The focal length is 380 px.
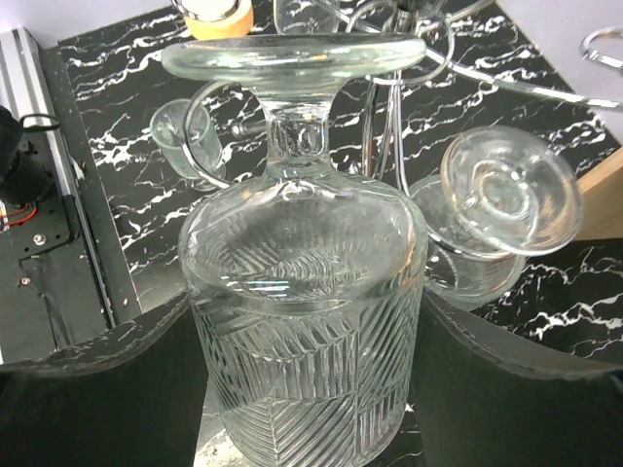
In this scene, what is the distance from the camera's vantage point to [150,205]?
51.6 cm

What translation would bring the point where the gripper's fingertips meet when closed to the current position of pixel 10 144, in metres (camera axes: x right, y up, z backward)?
(-0.340, 0.124, -0.273)

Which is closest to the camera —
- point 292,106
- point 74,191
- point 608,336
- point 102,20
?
point 292,106

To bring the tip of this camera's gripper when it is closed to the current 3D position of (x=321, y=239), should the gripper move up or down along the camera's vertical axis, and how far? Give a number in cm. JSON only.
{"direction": "up", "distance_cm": 1.9}

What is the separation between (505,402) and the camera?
0.07 meters

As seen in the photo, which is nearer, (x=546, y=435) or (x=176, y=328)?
(x=546, y=435)

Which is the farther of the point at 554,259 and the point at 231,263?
the point at 554,259

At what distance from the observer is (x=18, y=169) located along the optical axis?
459 millimetres

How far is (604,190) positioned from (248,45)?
39.7cm

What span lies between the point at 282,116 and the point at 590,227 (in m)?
0.49

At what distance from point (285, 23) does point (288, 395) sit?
449 millimetres

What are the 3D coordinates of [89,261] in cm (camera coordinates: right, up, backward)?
(-29.2, -3.0, -48.7)

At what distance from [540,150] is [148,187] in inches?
19.51

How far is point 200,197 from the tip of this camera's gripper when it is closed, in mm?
410

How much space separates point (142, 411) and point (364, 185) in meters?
0.07

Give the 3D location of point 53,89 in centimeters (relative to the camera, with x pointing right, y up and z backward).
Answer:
(-41.2, 23.3, -59.1)

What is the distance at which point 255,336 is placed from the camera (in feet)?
0.30

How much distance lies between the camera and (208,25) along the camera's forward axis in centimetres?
58.4

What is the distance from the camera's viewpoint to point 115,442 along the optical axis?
0.07m

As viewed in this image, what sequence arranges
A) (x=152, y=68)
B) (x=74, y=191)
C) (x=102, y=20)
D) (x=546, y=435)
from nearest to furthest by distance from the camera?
(x=546, y=435), (x=74, y=191), (x=152, y=68), (x=102, y=20)

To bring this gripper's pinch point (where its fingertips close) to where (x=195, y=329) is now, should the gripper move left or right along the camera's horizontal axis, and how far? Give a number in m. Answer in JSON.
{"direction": "left", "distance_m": 0.035}

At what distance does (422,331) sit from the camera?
0.383ft

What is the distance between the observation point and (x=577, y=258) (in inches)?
19.39

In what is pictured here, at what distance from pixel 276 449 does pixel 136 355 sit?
0.05 metres

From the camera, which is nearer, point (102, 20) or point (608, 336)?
point (608, 336)

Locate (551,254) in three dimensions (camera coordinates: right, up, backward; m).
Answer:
(0.309, -0.022, -0.495)

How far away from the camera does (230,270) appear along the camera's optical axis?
89mm
